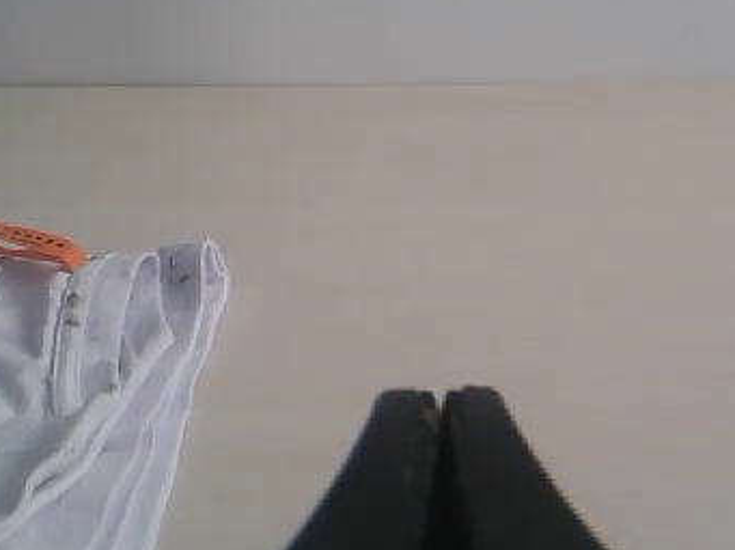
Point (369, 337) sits 0.464 m from the camera.
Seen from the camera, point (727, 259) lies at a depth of 0.497 m.
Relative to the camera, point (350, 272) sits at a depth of 0.504 m.
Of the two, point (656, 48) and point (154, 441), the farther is point (656, 48).
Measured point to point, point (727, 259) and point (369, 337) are 0.176 m apart.
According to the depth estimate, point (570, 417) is 0.414 m from the camera.
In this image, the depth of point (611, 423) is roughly 0.411 m.
